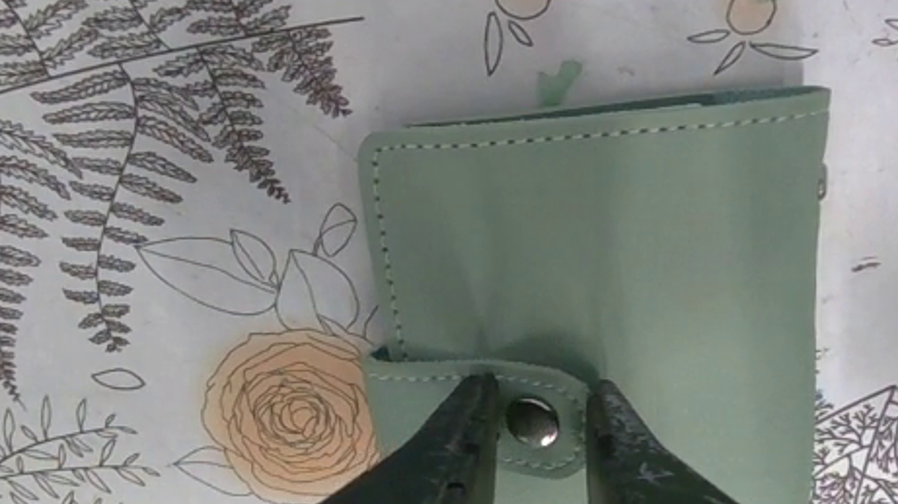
how far is the sage-green cover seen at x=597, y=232 in front of gripper along the direction its pointing
Use cm. Tell me briefly. Answer: 1.6 centimetres from the fingertips.
Relative to the gripper, how far over to the left or right is the sage-green cover? Use cm. Tell me briefly. Answer: Estimate: 1.0 centimetres right.
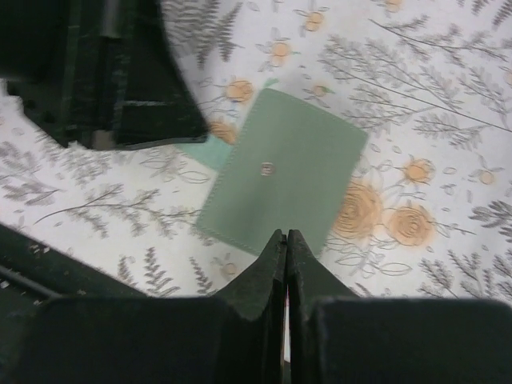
how far is the sage-green cover seen at x=294, y=136 in front of gripper along the direction its pointing
Use cm. Tell me briefly. Answer: 9.5 centimetres from the fingertips.
Relative to the gripper, how far over to the left or right is the sage-green cover seen at x=294, y=136? Use cm. Tell me briefly. Answer: Estimate: 0.4 centimetres right.
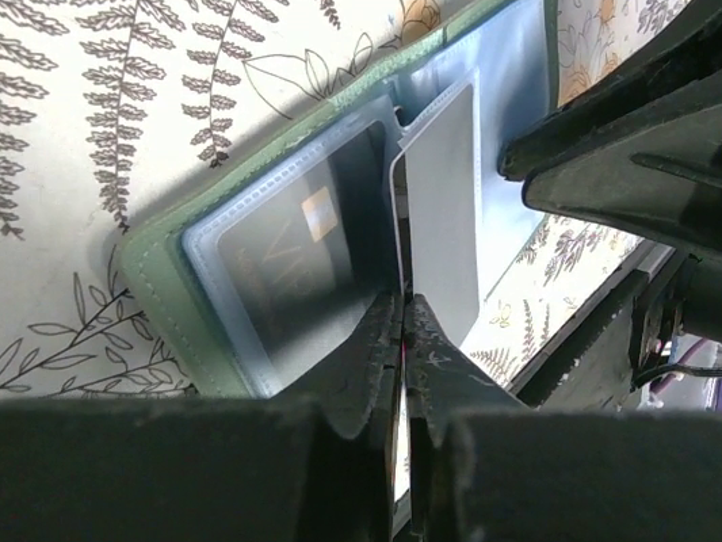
Relative to the gripper, how far over to the left or right is the sage-green cover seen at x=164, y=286? Use cm. Tell me briefly. Answer: Estimate: 4.5 centimetres left.
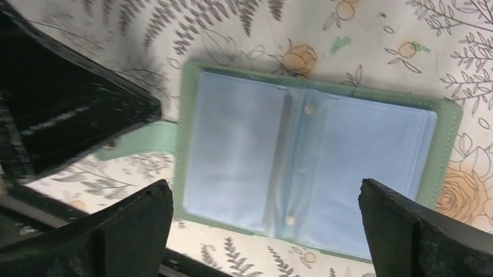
Relative to the gripper, how far over to the left or right is the green cover seen at x=155, y=134? Use cm. Tell me briefly. Answer: Estimate: 7.3 centimetres left.
